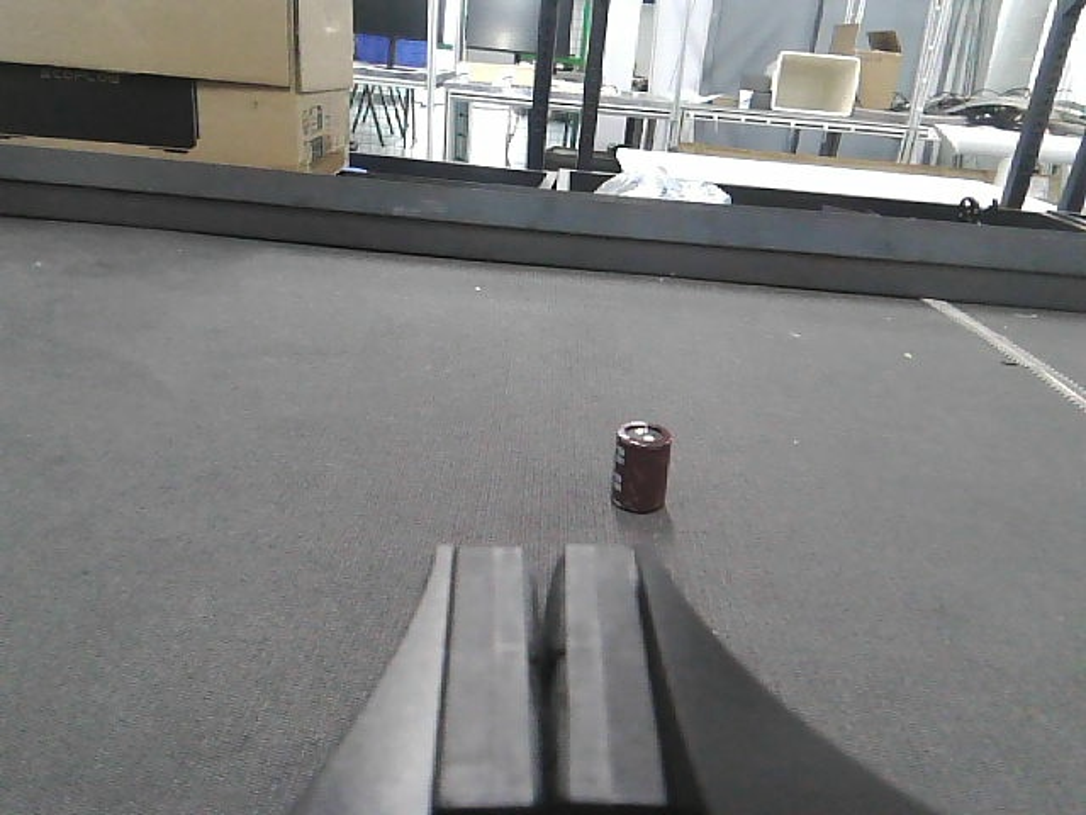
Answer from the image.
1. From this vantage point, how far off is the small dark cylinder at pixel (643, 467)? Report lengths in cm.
44.2cm
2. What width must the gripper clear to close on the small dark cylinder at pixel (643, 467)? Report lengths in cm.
2.9cm
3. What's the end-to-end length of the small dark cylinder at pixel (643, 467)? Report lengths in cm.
4.8cm
